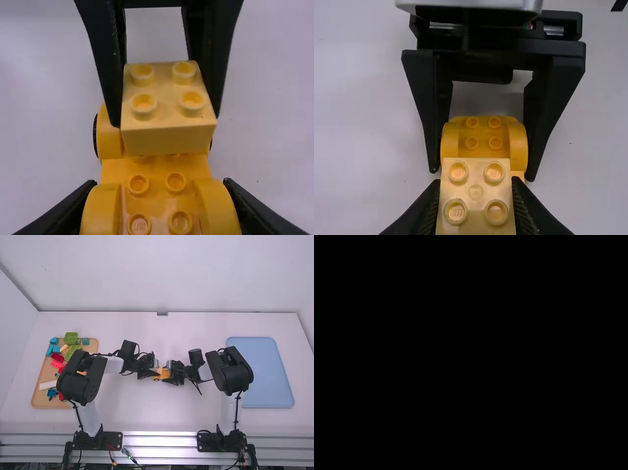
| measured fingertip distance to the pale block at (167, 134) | 3.7 cm |
